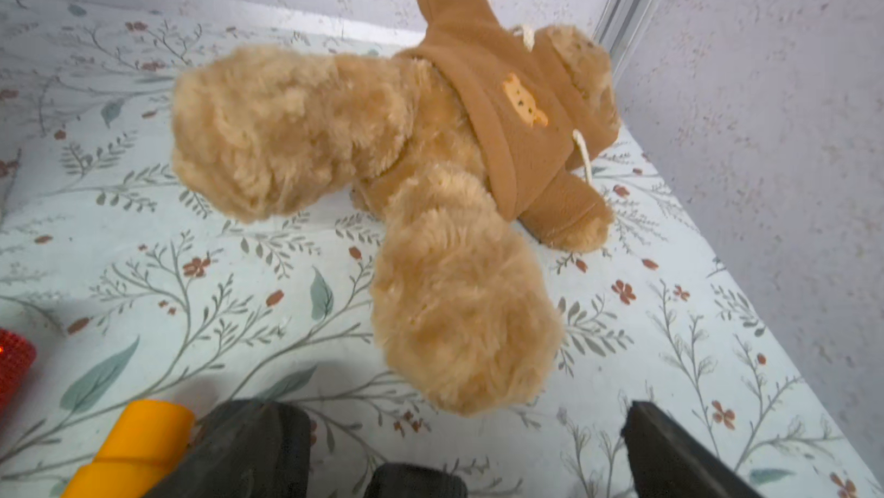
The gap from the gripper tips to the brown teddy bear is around 6 inches.
